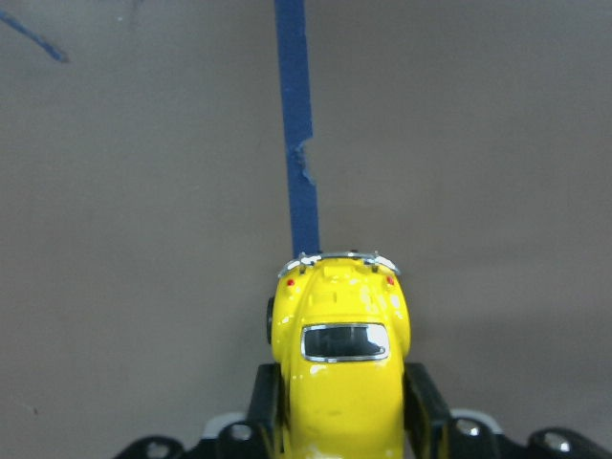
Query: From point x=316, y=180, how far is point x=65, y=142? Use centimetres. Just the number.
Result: 9.0
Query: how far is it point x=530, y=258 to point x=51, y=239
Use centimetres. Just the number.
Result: 17.6
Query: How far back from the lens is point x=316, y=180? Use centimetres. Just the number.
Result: 15.8
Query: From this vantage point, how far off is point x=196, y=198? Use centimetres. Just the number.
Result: 15.9
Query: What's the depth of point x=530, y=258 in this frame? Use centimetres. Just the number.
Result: 16.3
